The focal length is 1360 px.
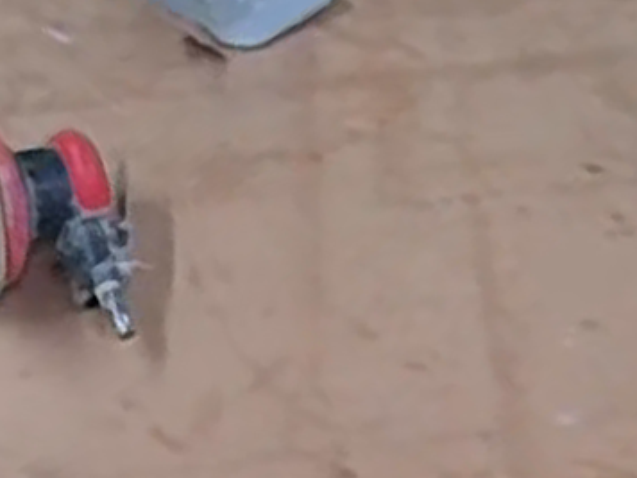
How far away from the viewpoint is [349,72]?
93.1cm

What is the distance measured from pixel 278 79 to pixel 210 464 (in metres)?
0.297

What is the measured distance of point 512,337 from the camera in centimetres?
78.6

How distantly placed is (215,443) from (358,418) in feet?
0.262

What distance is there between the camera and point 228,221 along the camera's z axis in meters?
0.843

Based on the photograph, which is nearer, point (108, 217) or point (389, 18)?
point (108, 217)

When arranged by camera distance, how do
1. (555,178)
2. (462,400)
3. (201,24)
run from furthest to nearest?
(201,24) > (555,178) > (462,400)

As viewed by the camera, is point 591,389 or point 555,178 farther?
point 555,178

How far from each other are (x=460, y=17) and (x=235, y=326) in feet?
0.998

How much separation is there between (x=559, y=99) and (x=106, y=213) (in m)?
0.302

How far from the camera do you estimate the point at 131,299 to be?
2.674 feet

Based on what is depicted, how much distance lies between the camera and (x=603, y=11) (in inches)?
36.77

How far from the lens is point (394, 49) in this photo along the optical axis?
945mm

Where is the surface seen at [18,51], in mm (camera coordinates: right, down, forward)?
(-210, -132, 966)

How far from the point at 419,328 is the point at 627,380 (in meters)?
0.121

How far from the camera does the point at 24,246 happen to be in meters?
0.789

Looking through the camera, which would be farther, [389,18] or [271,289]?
[389,18]

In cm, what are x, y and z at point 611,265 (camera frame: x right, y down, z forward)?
(17.4, 1.6, 79.8)

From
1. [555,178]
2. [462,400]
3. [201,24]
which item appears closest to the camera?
[462,400]

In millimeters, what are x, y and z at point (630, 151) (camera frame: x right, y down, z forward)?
(198, -56, 852)

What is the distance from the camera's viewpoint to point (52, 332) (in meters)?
0.803

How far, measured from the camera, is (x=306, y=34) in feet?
3.155

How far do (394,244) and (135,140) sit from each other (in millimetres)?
199
